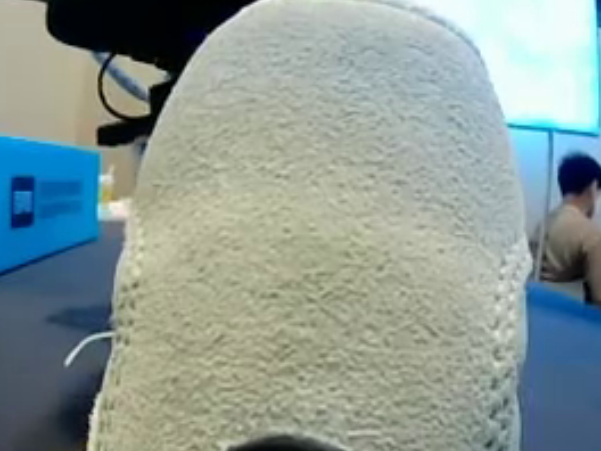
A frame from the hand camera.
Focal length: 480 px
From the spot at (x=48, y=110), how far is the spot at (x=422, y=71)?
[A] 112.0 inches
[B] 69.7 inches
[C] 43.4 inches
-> A
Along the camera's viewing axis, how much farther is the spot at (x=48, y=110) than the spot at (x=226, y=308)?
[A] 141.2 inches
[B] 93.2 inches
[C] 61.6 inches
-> B
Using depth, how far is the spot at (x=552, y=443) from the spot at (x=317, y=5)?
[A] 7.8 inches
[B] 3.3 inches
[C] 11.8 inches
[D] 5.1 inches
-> A
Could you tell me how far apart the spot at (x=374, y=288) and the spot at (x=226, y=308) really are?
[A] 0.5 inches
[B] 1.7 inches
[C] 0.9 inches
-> C
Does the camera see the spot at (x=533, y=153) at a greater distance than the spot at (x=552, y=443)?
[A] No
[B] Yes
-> B
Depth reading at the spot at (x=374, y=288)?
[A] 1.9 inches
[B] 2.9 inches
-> B
